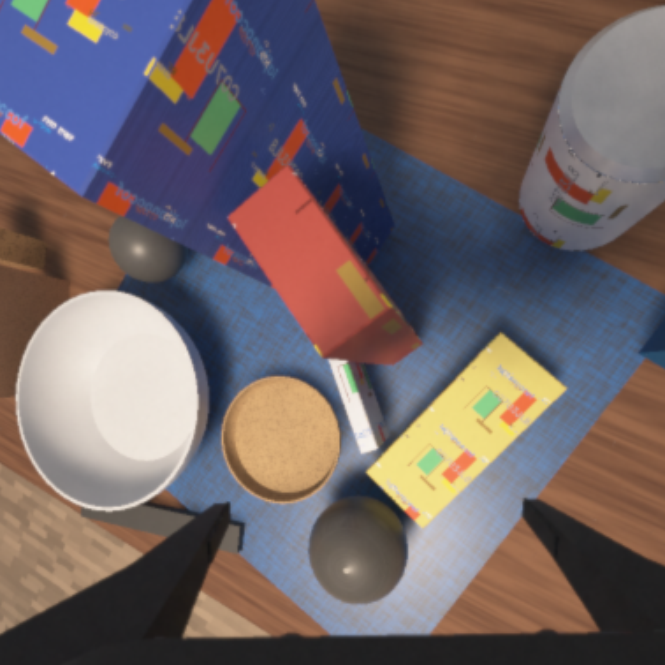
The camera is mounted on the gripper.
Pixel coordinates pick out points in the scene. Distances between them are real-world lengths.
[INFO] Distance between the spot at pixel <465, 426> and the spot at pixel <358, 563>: 0.108 m
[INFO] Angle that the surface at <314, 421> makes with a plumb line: 90°
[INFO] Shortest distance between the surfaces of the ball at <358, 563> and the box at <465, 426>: 0.006 m
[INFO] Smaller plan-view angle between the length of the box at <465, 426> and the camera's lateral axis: 47°
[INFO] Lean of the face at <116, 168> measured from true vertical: 0°
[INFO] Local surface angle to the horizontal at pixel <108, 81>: 0°
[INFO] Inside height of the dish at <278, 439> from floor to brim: 0.012 m
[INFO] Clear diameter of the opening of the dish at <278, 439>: 0.093 m
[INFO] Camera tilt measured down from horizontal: 74°
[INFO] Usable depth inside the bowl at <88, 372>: 0.044 m
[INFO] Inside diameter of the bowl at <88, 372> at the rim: 0.160 m
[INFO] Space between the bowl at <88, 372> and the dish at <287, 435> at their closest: 0.013 m
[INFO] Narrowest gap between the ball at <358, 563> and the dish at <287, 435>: 0.016 m
